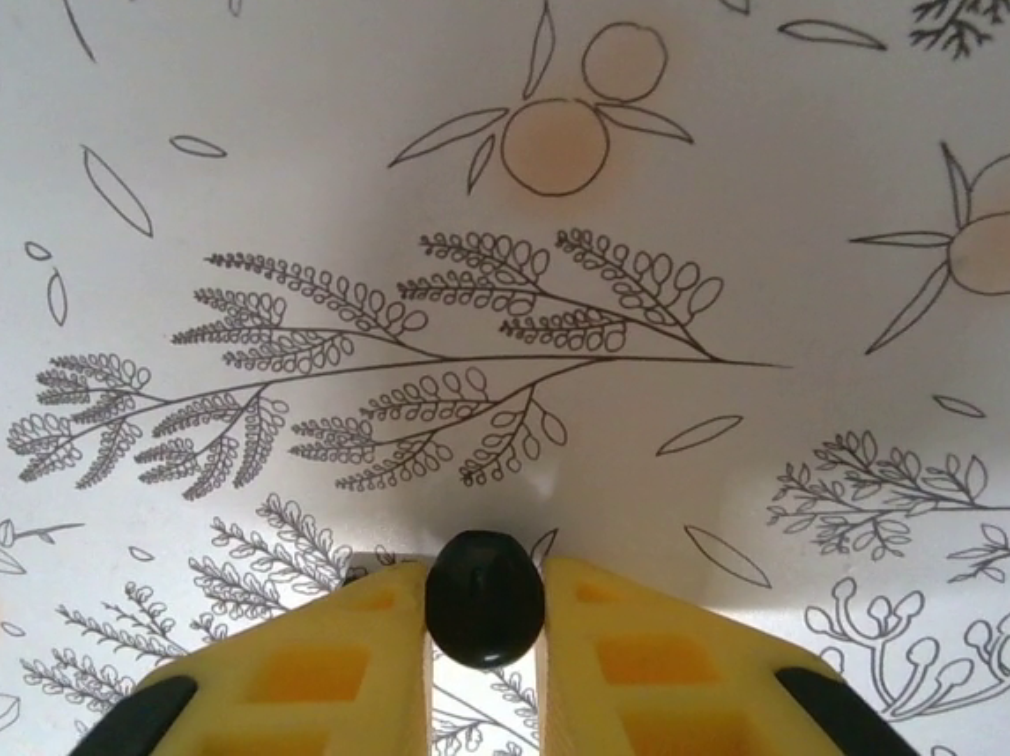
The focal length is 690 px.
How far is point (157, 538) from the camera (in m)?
0.11
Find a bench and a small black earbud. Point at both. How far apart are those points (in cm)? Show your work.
Bench: pixel (434, 175), depth ≈ 7.9 cm
Small black earbud: pixel (483, 601), depth ≈ 8.8 cm
Offset in the image plane ≈ 5.3 cm
Depth offset = 8.8 - 7.9 = 0.9 cm
Straight-line distance = sqrt(offset in the image plane^2 + depth offset^2) = sqrt(5.3^2 + 0.9^2) = 5.4 cm
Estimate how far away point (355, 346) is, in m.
0.09
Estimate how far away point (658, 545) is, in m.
0.09
